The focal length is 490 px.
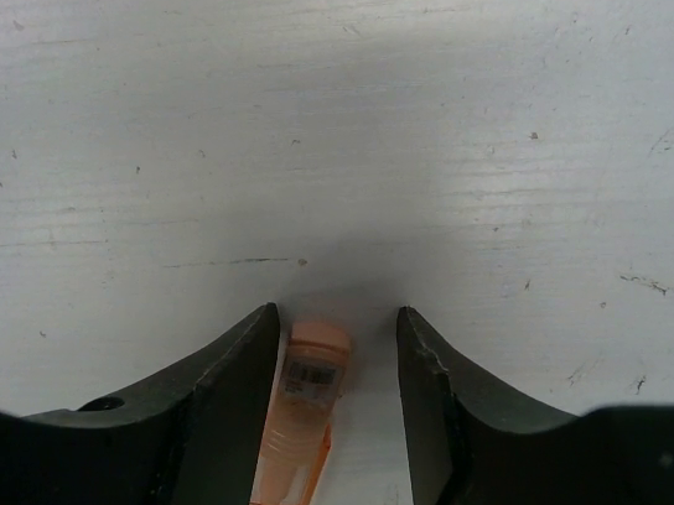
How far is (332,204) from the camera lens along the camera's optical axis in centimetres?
13.6

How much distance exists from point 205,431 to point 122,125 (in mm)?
91

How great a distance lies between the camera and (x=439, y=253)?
0.139m

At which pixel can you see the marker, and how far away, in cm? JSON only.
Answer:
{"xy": [301, 432], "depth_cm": 15.2}

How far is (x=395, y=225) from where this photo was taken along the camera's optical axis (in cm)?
13.7

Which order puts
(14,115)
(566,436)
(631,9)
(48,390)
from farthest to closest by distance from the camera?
(48,390) > (14,115) > (631,9) > (566,436)

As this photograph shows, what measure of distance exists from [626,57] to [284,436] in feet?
0.467

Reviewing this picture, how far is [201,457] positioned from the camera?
0.248ft

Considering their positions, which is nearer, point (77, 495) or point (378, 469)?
point (77, 495)

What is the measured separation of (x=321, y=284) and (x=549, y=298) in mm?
68

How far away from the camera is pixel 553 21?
0.378 ft

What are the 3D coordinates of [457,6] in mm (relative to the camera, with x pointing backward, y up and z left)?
(-116, 59, -29)

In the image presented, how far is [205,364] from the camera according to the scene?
0.321ft

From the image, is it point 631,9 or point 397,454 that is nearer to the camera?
point 631,9

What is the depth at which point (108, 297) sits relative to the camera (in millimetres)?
152

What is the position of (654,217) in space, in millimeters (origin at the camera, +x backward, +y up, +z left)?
(-131, 10, -88)

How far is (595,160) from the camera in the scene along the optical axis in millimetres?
126

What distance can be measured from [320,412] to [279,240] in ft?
0.181
